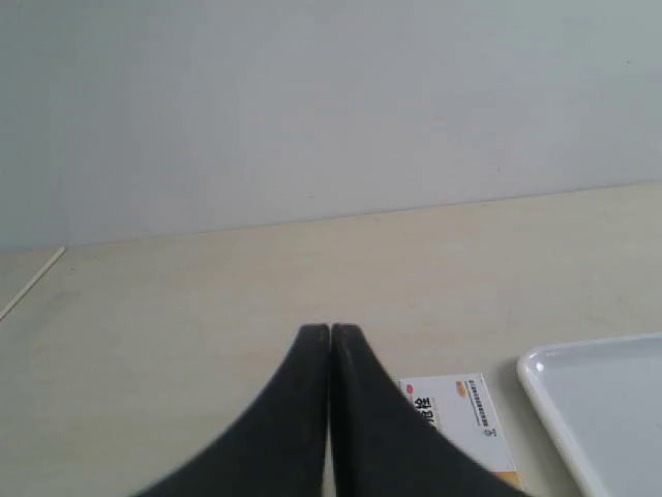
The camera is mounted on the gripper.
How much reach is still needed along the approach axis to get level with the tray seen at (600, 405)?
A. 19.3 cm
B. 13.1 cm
A.
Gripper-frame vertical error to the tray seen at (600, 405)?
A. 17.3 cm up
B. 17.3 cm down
B.
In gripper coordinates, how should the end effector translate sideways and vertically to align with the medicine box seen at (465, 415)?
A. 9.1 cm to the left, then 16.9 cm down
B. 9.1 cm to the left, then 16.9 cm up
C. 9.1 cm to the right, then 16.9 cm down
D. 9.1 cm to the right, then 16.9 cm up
C.
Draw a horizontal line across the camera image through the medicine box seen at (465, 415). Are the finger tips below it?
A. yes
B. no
B.
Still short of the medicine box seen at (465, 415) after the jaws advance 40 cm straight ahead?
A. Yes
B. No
B.
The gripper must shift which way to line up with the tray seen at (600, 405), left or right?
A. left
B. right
B.
